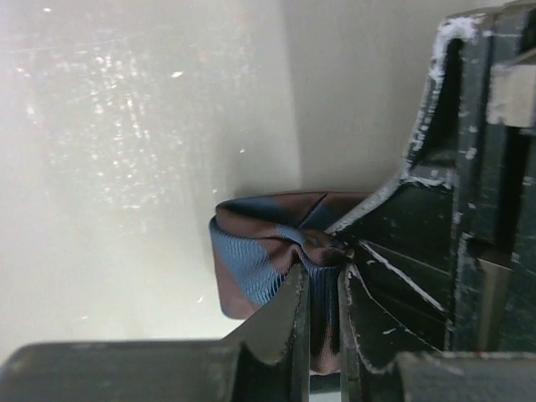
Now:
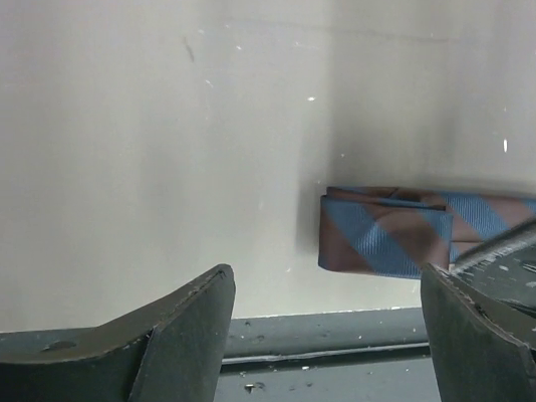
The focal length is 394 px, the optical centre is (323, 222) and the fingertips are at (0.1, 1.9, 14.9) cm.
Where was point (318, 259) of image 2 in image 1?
[220, 301]
